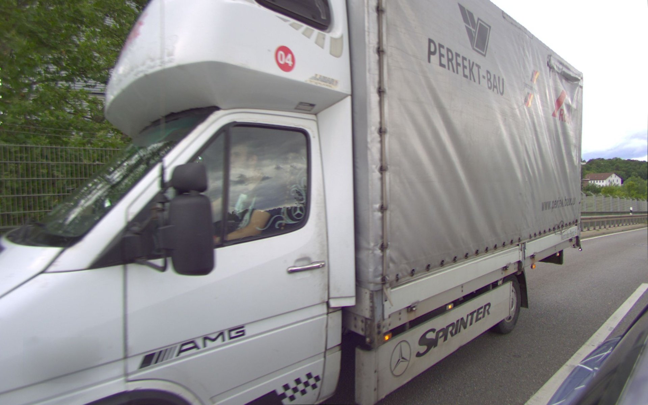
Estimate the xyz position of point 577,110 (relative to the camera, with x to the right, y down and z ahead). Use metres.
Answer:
(3.67, -1.21, 4.77)

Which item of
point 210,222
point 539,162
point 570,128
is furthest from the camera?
point 570,128

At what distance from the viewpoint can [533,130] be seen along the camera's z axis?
355cm

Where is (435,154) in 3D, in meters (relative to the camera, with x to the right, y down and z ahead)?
(0.79, -0.29, 2.27)

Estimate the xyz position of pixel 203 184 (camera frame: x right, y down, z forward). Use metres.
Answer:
(-0.54, -0.07, 1.56)

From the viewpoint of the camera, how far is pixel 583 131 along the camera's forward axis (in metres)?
5.00

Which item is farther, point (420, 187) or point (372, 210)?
point (372, 210)

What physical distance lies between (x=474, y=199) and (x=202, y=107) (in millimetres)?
2134

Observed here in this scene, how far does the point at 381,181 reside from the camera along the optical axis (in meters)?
2.09

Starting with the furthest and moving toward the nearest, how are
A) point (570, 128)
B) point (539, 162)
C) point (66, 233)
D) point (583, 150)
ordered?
1. point (583, 150)
2. point (570, 128)
3. point (539, 162)
4. point (66, 233)

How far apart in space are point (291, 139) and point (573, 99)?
4.47 m

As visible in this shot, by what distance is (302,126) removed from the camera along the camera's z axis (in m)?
2.03

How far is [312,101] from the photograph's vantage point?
185 cm

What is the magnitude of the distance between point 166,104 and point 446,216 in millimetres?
2010

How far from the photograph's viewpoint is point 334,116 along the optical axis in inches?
83.4

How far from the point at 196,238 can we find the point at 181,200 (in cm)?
194

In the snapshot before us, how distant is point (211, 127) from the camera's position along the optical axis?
5.94ft

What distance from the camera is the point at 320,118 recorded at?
2.15 m

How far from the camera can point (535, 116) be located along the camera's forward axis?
142 inches

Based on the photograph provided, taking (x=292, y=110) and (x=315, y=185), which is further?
(x=315, y=185)

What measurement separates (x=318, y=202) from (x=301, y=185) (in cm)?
23

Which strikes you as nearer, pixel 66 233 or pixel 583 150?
pixel 66 233

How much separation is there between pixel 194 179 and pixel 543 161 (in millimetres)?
3805
